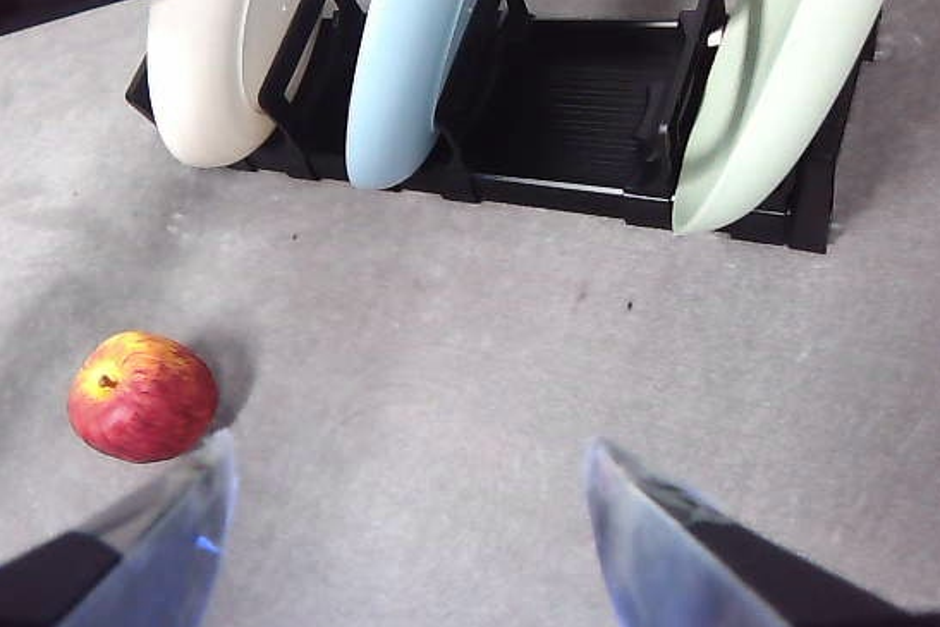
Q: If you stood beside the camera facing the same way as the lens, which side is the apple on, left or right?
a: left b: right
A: a
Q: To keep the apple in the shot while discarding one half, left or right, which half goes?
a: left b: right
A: b
